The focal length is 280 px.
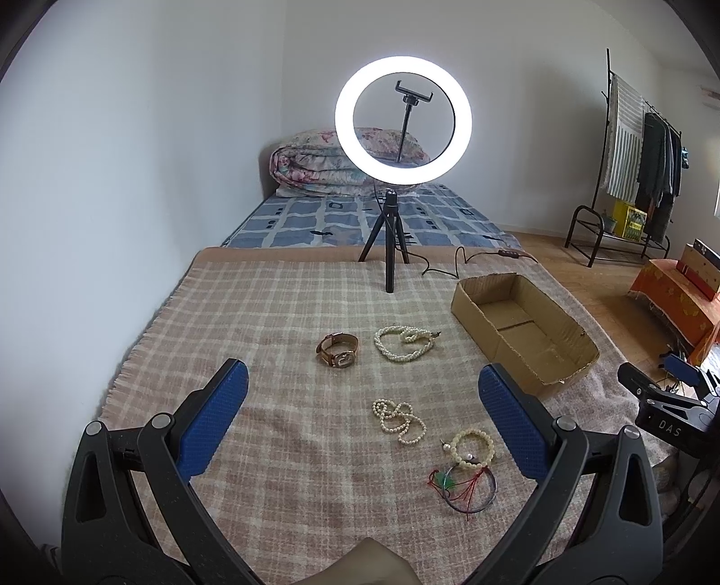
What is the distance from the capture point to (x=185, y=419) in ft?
0.212

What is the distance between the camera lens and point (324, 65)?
1295 millimetres

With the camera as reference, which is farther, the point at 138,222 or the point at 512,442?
the point at 138,222

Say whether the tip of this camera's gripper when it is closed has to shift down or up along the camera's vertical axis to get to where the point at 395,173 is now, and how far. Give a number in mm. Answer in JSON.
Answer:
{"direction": "up", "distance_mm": 248}

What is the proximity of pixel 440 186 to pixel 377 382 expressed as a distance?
1.496m

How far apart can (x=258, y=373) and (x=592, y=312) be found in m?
1.498

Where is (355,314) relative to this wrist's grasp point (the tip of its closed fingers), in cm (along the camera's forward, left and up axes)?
(36.6, 1.0, -2.1)

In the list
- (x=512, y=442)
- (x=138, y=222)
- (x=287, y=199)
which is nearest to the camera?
(x=512, y=442)

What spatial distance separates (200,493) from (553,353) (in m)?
0.562

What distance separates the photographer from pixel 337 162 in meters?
1.184

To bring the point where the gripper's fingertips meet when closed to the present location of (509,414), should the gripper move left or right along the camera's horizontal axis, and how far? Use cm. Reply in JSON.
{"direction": "right", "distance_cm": 5.0}

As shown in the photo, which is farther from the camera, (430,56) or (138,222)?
(430,56)

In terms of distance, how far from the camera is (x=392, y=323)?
0.479 meters

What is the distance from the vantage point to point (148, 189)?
407 mm

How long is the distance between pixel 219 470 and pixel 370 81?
622 mm

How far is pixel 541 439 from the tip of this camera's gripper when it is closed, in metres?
0.090

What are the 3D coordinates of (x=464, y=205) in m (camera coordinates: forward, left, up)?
(1.270, -0.512, 0.387)

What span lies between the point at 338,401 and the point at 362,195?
1.101 m

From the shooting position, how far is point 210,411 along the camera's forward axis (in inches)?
2.94

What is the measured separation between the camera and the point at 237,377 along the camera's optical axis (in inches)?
3.81

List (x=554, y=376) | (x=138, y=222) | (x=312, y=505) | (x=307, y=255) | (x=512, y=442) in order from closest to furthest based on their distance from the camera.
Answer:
1. (x=512, y=442)
2. (x=312, y=505)
3. (x=554, y=376)
4. (x=138, y=222)
5. (x=307, y=255)

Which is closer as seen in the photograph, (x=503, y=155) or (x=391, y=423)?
(x=391, y=423)

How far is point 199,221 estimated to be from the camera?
0.648m

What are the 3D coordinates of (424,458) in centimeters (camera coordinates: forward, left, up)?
(27.1, -7.3, -20.3)

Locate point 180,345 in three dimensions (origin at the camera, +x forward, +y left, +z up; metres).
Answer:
(0.390, 0.306, -0.105)

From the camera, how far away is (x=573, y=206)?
5.860 ft

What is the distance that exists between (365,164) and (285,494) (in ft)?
1.747
